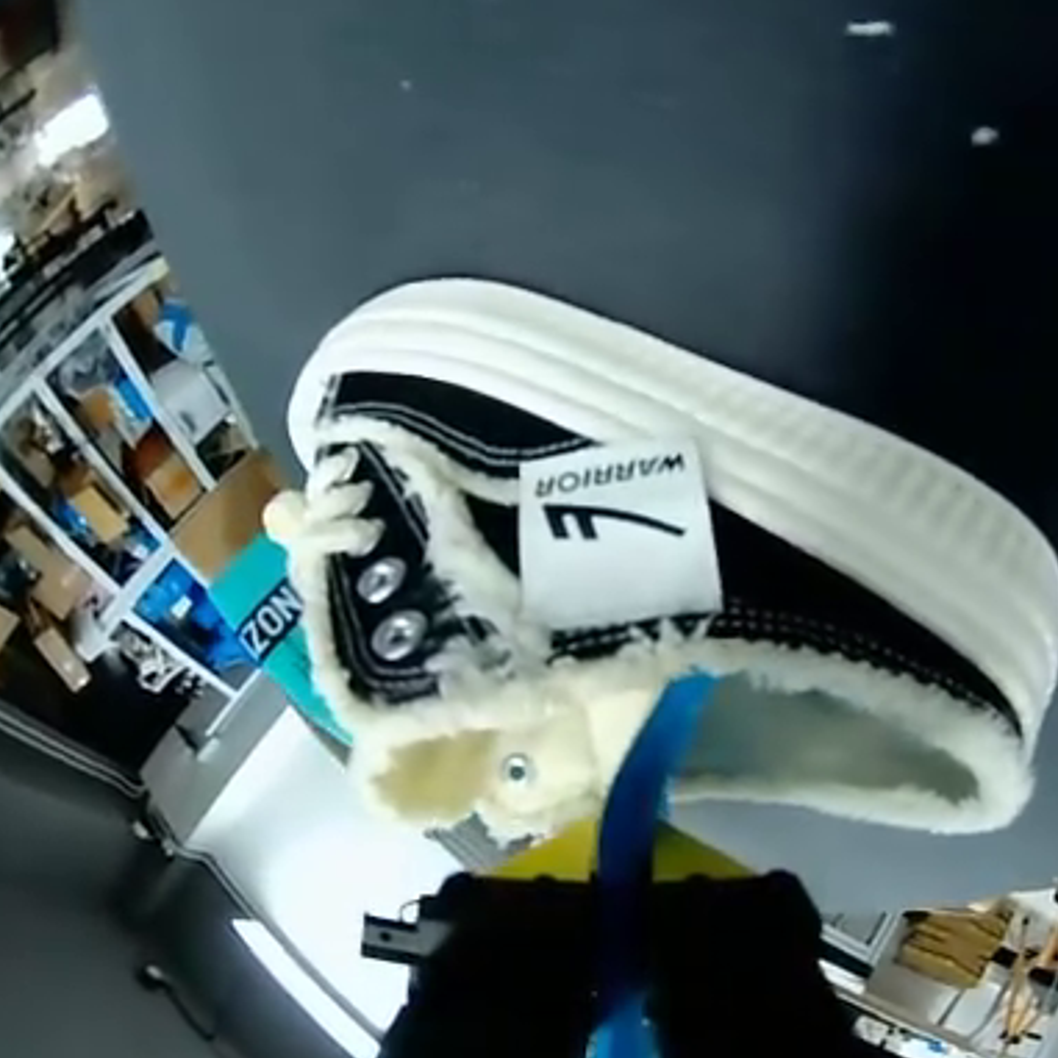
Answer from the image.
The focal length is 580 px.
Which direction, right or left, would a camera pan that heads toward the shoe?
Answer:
right
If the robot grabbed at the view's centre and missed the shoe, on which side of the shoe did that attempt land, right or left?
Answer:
left
